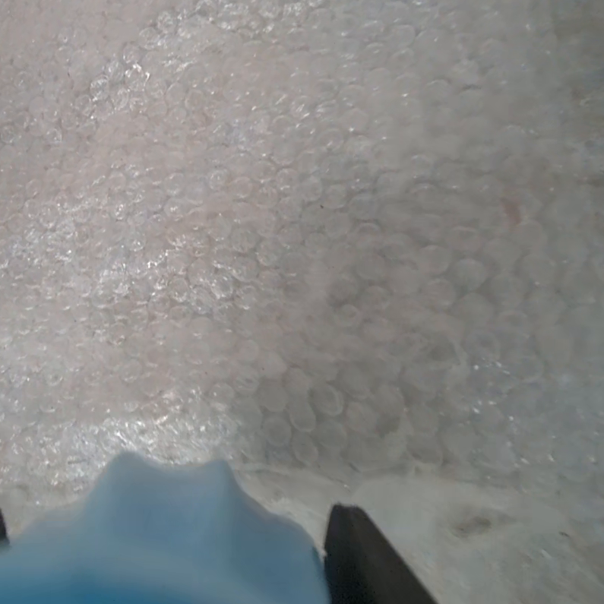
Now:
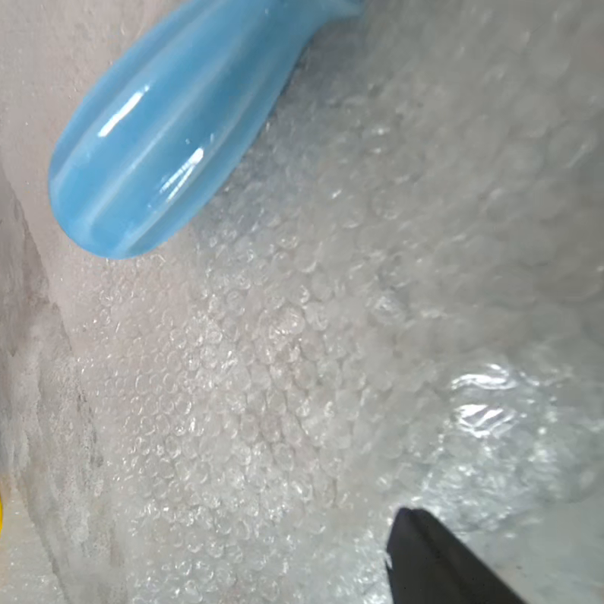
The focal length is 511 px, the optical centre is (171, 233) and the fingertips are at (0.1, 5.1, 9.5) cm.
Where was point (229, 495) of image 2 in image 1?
[44, 342]
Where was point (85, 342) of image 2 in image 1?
out of view
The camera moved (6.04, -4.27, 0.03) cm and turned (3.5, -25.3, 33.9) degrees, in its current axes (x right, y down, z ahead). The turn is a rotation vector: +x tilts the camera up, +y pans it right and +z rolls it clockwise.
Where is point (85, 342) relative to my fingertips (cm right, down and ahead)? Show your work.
Same point in image 1: out of view, so can't triangulate
Estimated depth ≈ 32.9 cm
Right of the camera ≈ -5.5 cm
Down from the camera ≈ 6.5 cm
From the fingertips = (right, down, depth) − fingertips = (-5.5, 6.5, 32.9) − (0.1, 5.1, 9.5) = (-5.6, 1.4, 23.4) cm
Between the fingers? no
